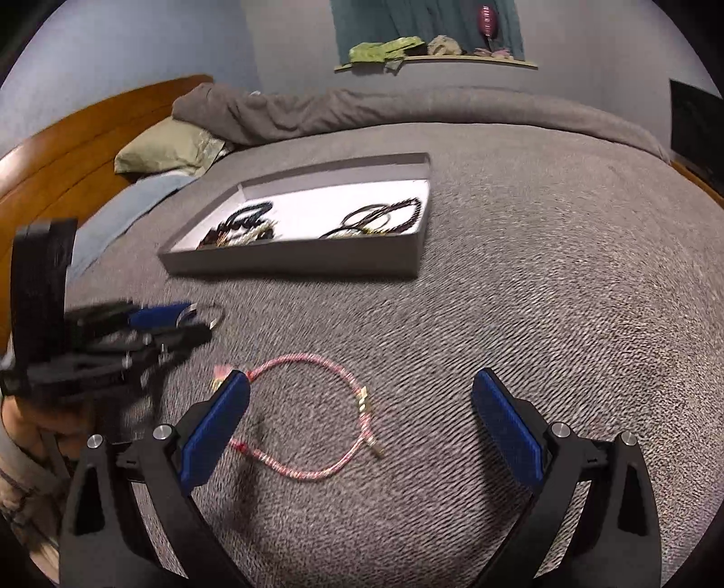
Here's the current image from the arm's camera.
Where along the depth axis is the spot at (506, 165), counting from the camera?
Options: 32.8 cm | 15.9 cm
32.8 cm

Where along the depth axis is the spot at (306, 210), counting from the camera?
Options: 14.9 cm | 31.5 cm
31.5 cm

Where along the depth axis is the spot at (480, 272), counting from the camera?
Options: 17.1 cm | 30.2 cm
17.1 cm

Where along the depth axis is the spot at (402, 400), counting from the camera?
Options: 8.2 cm | 17.9 cm | 12.2 cm
12.2 cm

Where along the depth axis is the spot at (195, 476), counting from the camera?
Options: 8.8 cm | 5.6 cm
5.6 cm

Where along the depth axis is the spot at (450, 177), counting from the camera?
Options: 59.5 cm | 209.3 cm | 31.7 cm | 111.5 cm
31.7 cm

Would you say the spot at (245, 142) lies more than 40 cm from where the camera is?
Options: No | Yes
Yes

How far is the spot at (450, 177) from the spot at (306, 210)?
Options: 18.6 cm | 35.3 cm | 67.1 cm
18.6 cm

